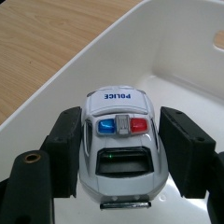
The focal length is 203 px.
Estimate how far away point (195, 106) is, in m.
0.220
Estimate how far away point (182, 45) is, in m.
0.205
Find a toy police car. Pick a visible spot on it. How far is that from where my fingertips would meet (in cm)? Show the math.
Where the fingertips would meet: at (119, 127), depth ≈ 11.2 cm
Toy police car: at (120, 140), depth ≈ 7.9 cm
Forward = object depth - fingertip depth = 7.9 - 11.2 = -3.3 cm
Right of the fingertips ≈ -0.2 cm
Down from the fingertips ≈ 0.3 cm
Total distance = √(forward² + right² + down²) = √((-3.3)² + (-0.2)² + 0.3²) = 3.3 cm
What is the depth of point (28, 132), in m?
0.147
